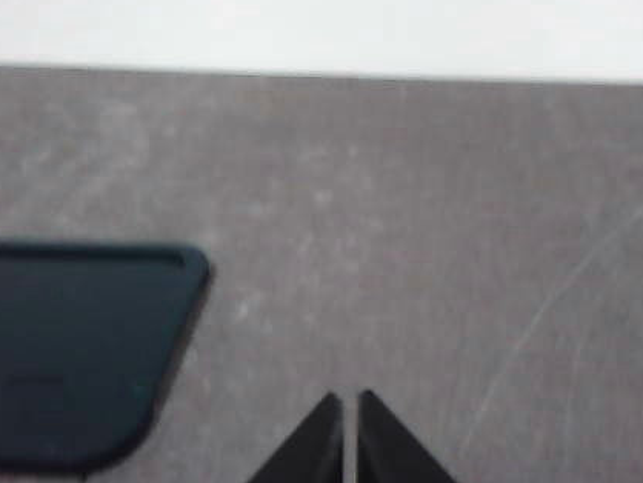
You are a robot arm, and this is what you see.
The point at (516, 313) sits 352 mm from the camera.
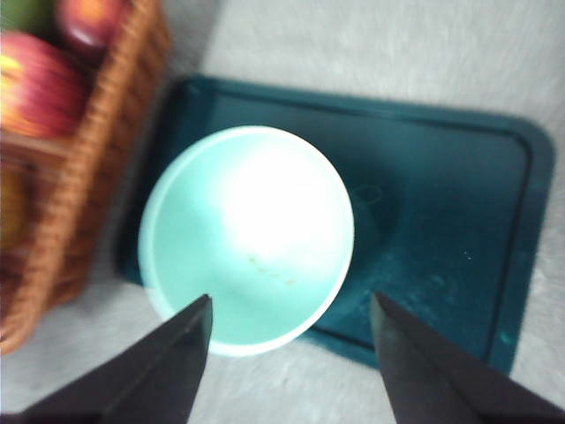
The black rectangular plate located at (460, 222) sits 233 mm from the camera.
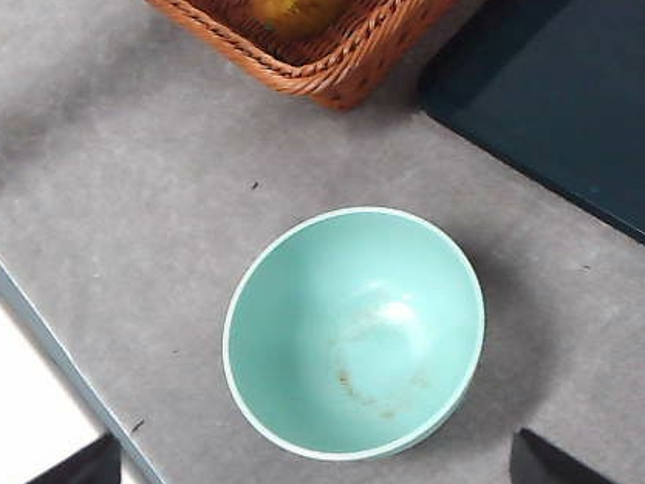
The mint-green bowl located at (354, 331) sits 360 mm from the camera.
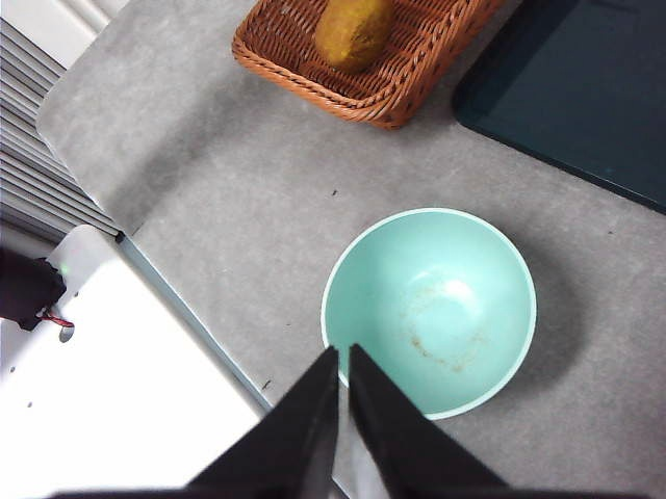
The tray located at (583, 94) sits 322 mm from the camera.
